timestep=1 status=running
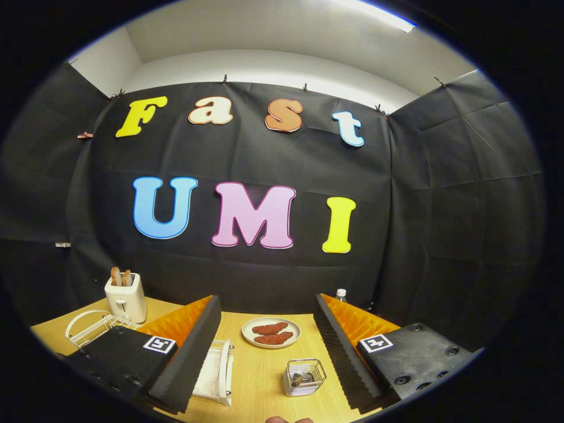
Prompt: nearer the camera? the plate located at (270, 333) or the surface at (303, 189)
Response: the plate located at (270, 333)

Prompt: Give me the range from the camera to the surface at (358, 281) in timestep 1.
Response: approx. 88.1 centimeters

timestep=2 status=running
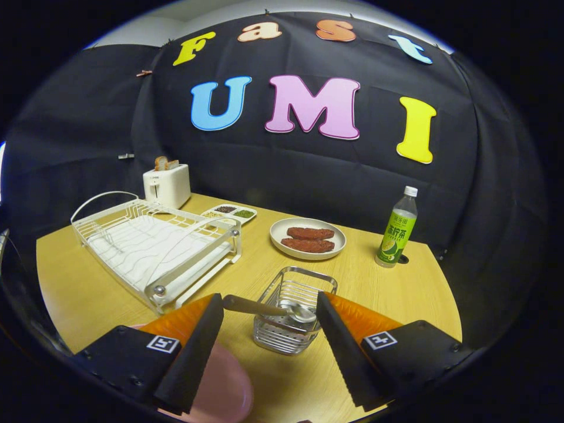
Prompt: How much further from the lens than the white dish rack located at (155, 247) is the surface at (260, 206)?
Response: approx. 37.7 centimeters

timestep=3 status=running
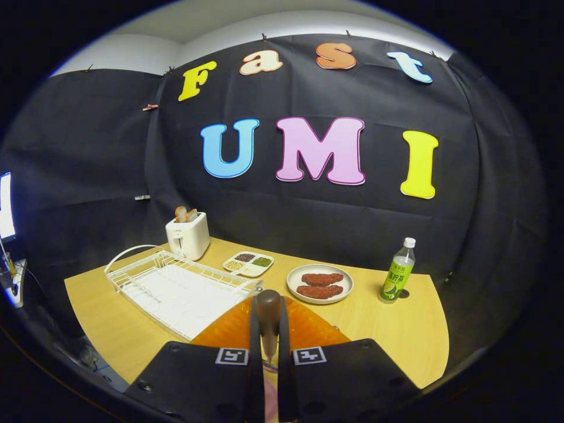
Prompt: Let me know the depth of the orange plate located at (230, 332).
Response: approx. 8.4 centimeters

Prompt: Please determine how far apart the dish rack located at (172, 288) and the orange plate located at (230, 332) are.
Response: approx. 51.3 centimeters

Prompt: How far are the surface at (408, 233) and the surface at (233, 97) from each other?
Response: approx. 100.8 centimeters

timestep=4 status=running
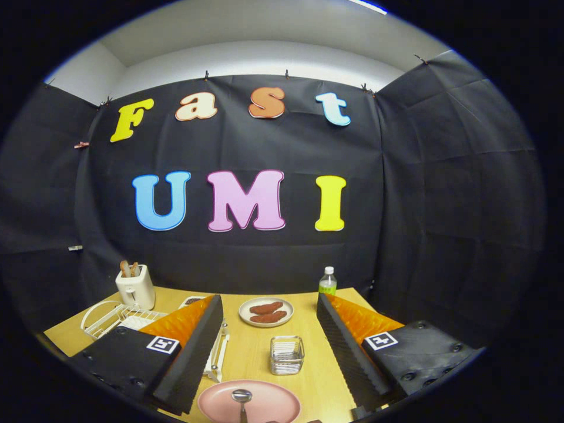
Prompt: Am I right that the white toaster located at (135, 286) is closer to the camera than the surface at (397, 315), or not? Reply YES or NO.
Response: YES

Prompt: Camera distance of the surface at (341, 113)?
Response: approx. 91.6 centimeters

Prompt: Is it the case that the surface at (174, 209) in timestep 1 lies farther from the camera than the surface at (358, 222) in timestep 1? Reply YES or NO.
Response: NO

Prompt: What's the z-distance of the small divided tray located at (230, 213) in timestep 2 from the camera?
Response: approx. 59.7 centimeters

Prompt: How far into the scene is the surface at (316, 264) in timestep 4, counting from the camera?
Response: approx. 88.3 centimeters

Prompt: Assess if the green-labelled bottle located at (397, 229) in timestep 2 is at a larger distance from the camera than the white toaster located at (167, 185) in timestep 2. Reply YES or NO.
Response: NO

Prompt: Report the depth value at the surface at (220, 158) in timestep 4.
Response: approx. 80.6 centimeters

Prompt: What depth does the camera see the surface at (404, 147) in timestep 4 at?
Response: approx. 82.6 centimeters

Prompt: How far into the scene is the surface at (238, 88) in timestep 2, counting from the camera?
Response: approx. 61.2 centimeters

